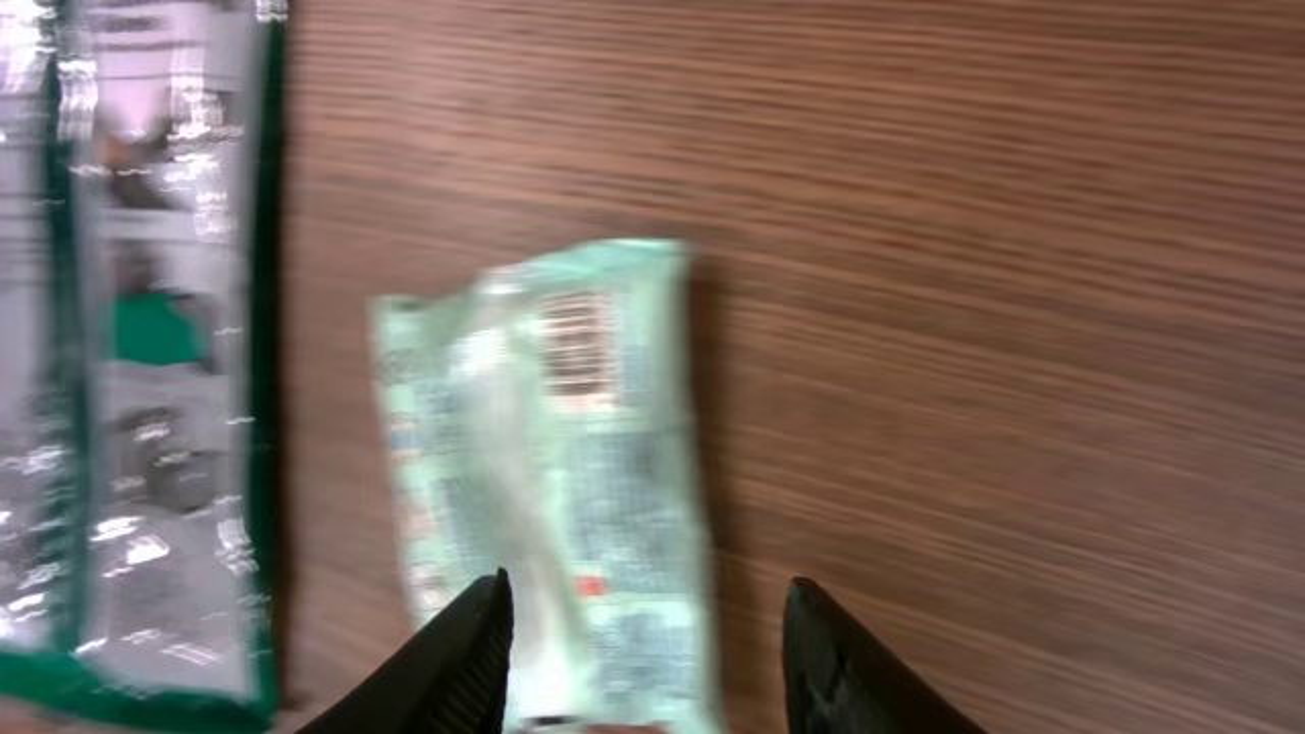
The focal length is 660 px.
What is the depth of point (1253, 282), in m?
0.135
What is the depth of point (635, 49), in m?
0.166
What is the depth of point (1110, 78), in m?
0.139
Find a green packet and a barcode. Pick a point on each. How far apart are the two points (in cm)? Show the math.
Green packet: pixel (537, 410), depth ~ 15.6 cm
Barcode: pixel (578, 312), depth ~ 15.3 cm
Gap across the image ~ 2.5 cm
Depth gap = 15.6 - 15.3 = 0.3 cm
Total distance = sqrt(gap across the image**2 + depth gap**2) = sqrt(2.5**2 + 0.3**2) = 2.5 cm
